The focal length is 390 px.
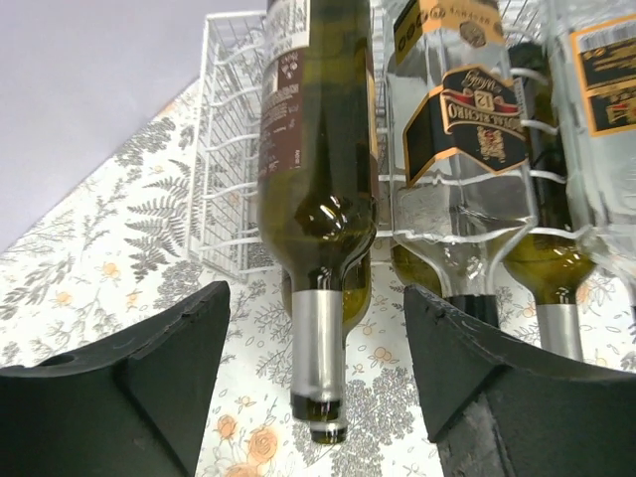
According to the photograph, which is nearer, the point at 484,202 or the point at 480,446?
the point at 480,446

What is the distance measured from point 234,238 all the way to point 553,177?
0.300 metres

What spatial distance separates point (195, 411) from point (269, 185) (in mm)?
134

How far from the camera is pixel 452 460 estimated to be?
9.6 centimetres

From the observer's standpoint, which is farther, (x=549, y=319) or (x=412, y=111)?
(x=549, y=319)

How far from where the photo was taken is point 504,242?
8.22 inches

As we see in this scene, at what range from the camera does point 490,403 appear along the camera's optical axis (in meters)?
0.075

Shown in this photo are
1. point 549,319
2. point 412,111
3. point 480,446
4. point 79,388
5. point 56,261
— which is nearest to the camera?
point 79,388

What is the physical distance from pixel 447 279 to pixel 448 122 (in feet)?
0.281

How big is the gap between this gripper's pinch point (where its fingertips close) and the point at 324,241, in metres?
0.065

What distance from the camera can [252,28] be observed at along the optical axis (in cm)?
32.4

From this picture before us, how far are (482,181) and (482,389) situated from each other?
147 mm

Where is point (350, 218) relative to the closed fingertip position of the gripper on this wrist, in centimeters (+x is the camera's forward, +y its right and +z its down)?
(6.4, 1.9, -3.2)

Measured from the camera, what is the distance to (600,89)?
8.70 inches

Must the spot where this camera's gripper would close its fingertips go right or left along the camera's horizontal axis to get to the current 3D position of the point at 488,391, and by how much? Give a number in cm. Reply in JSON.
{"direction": "right", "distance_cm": 3.5}

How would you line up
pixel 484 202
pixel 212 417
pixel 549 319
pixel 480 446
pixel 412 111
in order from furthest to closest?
pixel 212 417
pixel 549 319
pixel 412 111
pixel 484 202
pixel 480 446

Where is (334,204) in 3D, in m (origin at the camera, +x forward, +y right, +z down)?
(0.210, 0.008, -0.021)

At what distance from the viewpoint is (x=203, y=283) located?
41.1 centimetres

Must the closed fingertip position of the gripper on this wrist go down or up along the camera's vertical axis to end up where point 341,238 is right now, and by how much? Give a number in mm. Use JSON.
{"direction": "up", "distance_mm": 22}

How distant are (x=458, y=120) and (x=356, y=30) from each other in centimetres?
9.4

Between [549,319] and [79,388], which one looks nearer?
[79,388]

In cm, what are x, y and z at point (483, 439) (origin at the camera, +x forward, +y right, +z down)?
(7.8, 3.3, 4.0)

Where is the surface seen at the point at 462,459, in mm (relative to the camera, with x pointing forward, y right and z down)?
(89, 33, 51)

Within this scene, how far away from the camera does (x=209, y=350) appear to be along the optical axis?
0.125 meters

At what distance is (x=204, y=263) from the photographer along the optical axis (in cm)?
29.6

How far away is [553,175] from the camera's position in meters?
0.264
